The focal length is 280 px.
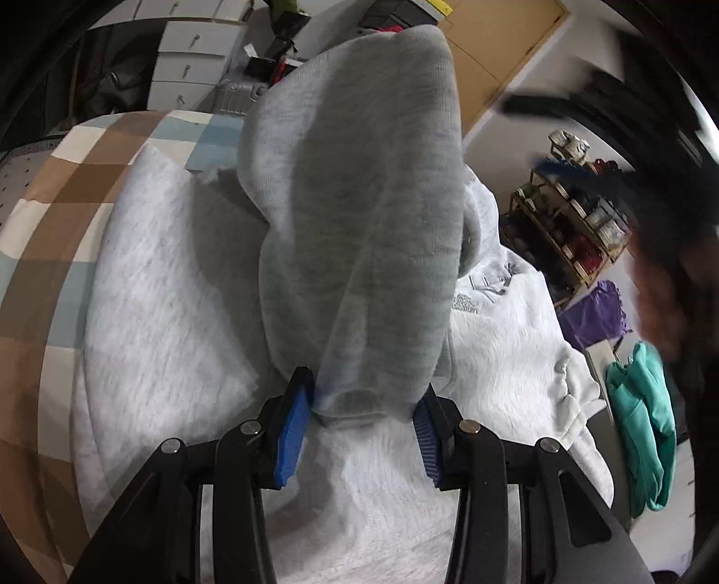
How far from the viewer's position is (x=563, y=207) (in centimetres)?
108.8

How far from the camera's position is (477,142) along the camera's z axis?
174.3cm

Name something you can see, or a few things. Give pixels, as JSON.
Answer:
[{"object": "teal garment", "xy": [647, 418]}, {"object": "purple cloth", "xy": [592, 314]}, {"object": "grey sweatshirt", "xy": [188, 287]}, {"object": "thick grey roll", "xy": [359, 202]}]

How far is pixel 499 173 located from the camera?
5.157ft

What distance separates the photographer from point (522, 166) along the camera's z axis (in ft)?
4.564

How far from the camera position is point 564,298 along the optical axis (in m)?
1.048

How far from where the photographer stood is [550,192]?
1.154 m

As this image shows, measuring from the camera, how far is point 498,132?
1539mm

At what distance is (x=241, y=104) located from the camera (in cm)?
81.6
